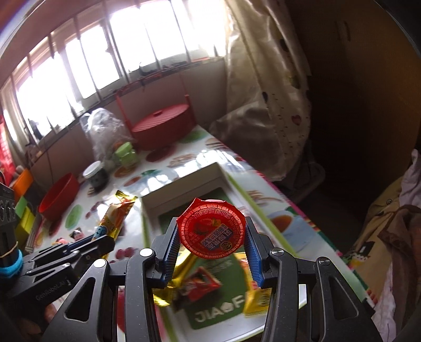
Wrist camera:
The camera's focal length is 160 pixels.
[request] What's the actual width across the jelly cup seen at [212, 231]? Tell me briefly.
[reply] 4.5 cm
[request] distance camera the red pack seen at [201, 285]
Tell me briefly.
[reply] Maybe 15.0 cm.
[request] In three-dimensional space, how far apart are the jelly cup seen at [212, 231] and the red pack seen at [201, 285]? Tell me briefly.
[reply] Somewhere around 9.7 cm.
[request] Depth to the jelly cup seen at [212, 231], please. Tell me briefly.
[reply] Depth: 10.1 cm.
